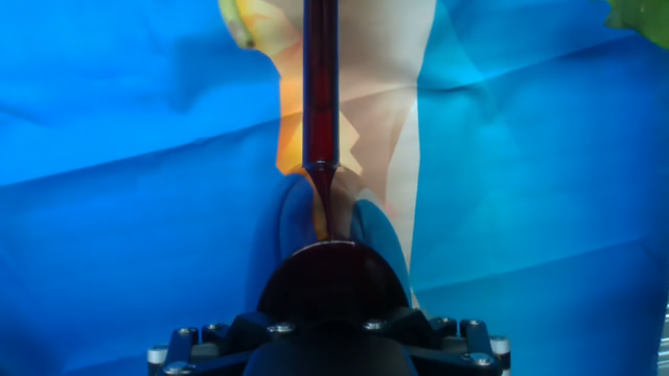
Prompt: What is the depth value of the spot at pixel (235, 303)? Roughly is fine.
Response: Around 50 cm.

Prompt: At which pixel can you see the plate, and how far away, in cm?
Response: I can't tell, because I don't see any plate.

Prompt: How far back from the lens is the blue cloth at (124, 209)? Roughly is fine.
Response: That's 44 cm.

